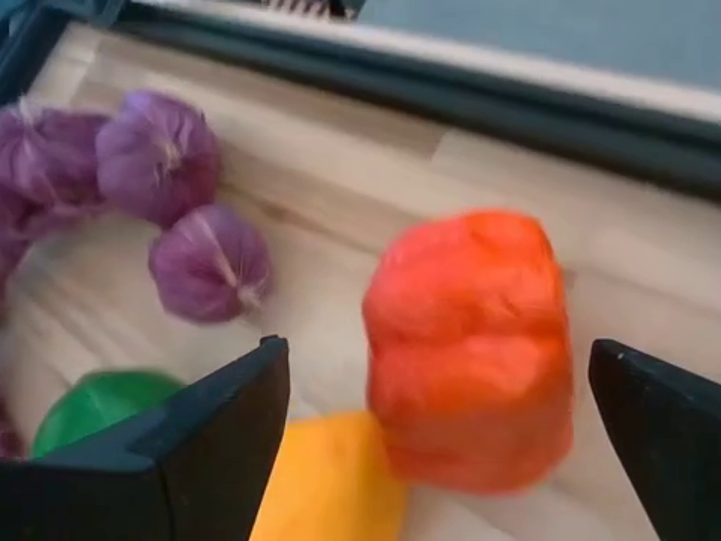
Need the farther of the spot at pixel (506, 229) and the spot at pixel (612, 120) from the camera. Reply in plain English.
I'd go with the spot at pixel (612, 120).
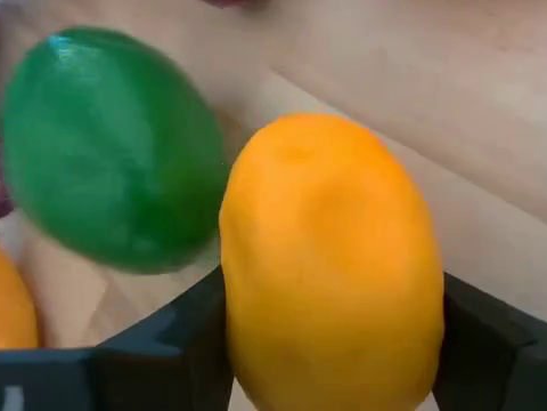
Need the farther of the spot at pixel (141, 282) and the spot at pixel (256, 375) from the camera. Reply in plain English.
I'd go with the spot at pixel (141, 282).
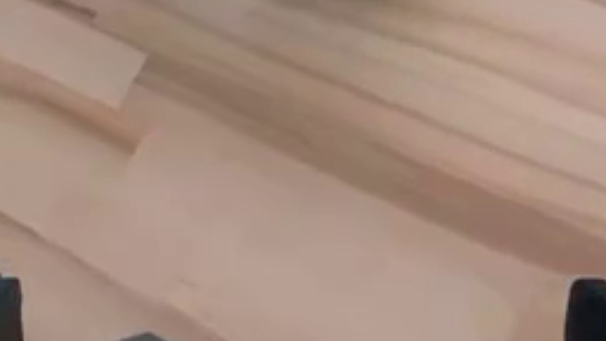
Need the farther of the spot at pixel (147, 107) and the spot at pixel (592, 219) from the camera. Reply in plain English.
I'd go with the spot at pixel (147, 107).
